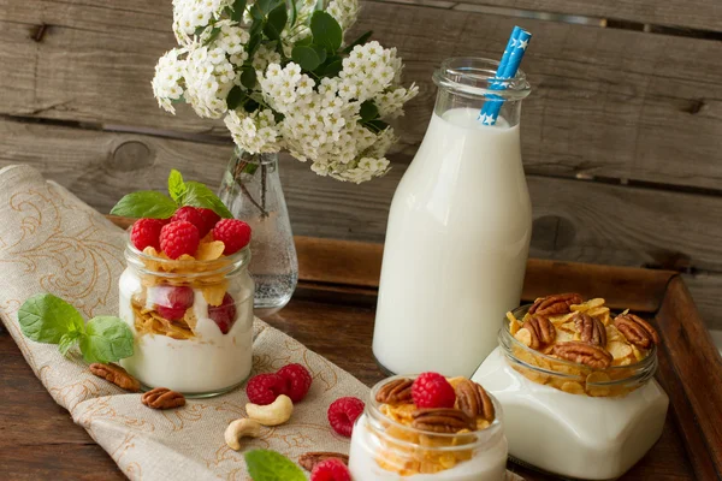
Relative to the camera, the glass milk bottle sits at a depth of 80 centimeters.
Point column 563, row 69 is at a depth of 94 centimeters.
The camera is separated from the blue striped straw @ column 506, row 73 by 79 centimeters.
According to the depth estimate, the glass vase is 89 centimeters from the camera.
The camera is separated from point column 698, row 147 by 96 centimeters.
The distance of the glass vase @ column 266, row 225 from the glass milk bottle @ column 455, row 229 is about 14 centimeters.
